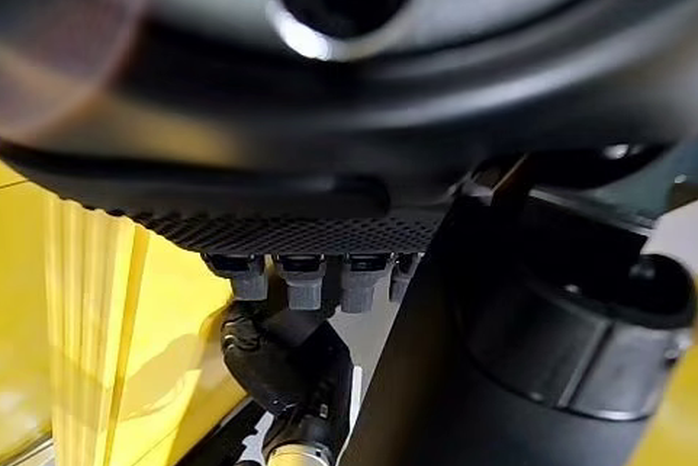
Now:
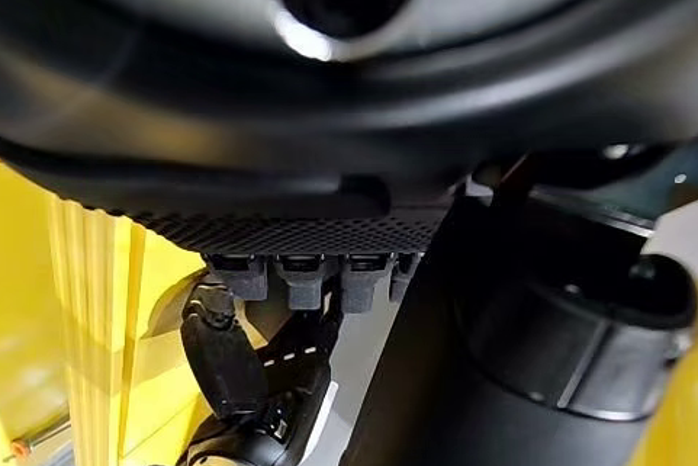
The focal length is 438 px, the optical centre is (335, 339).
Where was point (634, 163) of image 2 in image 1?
on the gripper
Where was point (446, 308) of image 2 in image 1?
on the gripper
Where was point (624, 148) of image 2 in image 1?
on the gripper
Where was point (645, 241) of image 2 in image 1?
on the gripper
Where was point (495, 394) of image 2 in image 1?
on the gripper
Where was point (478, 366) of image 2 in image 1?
on the gripper
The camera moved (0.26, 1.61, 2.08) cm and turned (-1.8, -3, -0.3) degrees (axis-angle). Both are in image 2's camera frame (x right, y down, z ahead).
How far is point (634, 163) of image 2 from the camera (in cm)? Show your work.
Match in image 1: it moves with the camera, so can't triangulate
Estimated depth: about 5.4 cm
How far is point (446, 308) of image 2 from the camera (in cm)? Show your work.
Match in image 1: it moves with the camera, so can't triangulate
Estimated depth: about 6.5 cm
